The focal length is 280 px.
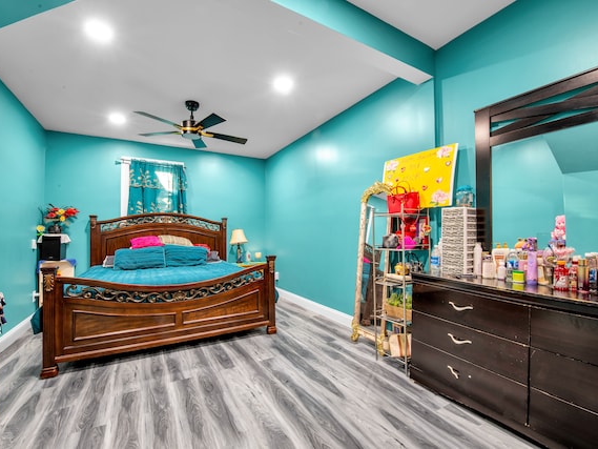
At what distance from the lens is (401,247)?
241 cm

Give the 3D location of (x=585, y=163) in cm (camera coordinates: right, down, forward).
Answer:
(171, -36, 169)

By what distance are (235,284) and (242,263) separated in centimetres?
234

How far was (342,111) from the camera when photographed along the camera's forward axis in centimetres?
367

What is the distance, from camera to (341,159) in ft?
12.1

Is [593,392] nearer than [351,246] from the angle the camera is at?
Yes

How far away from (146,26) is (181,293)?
226cm

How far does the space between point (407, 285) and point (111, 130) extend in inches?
180

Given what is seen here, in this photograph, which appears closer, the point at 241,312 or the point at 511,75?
the point at 511,75

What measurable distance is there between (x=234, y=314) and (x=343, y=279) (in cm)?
142

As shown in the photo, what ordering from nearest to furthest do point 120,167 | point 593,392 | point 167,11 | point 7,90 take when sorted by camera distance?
point 593,392, point 167,11, point 7,90, point 120,167

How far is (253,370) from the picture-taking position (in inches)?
92.0

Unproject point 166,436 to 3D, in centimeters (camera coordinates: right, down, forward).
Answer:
(-75, 120, 158)

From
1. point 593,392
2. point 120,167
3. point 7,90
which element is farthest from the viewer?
point 120,167

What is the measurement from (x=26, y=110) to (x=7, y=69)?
104 centimetres

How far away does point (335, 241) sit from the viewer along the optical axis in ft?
12.3

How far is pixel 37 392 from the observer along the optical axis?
1996 millimetres

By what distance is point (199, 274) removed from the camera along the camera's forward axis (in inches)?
121

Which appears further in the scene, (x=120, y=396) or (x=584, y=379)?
(x=120, y=396)

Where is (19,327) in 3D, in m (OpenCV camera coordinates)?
(-3.06, 1.13, 3.05)

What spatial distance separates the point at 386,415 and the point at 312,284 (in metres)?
2.50

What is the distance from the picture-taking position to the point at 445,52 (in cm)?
249

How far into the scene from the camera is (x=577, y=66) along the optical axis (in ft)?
5.70
